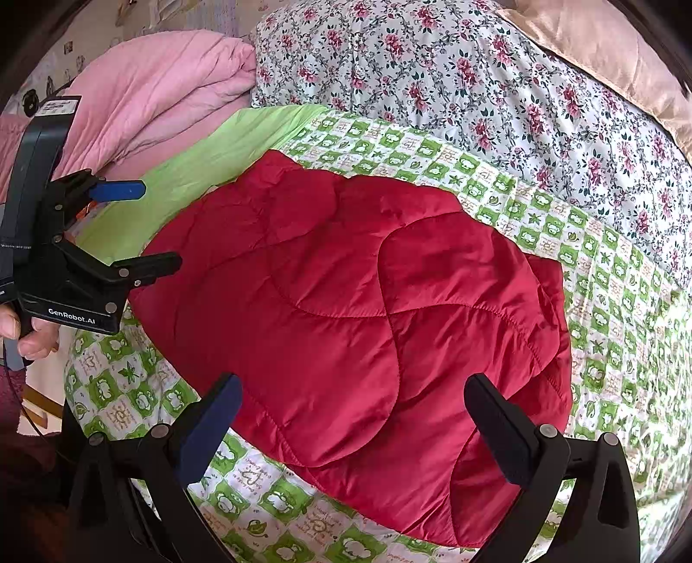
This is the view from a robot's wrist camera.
Checking: how far is the spot at column 173, row 216 from my camera right now? Reply in plain English.
Answer:
About 40.8 cm.
What's the camera's distance to the spot at column 207, row 180? Reply in plain English.
Answer:
Around 48.4 cm.
I'd like to know the distance between the spot at column 401, row 80 and the spot at column 566, row 245. Reply in plain English.
Answer:
Somewhere around 43.7 cm.
Could you estimate how far the spot at column 524, row 278 is from the camera? Reply in plain English.
Answer:
It's about 21.8 cm away.
How far does the camera sit from the spot at column 337, row 206? Reply in plain English.
Answer:
27.7 cm.
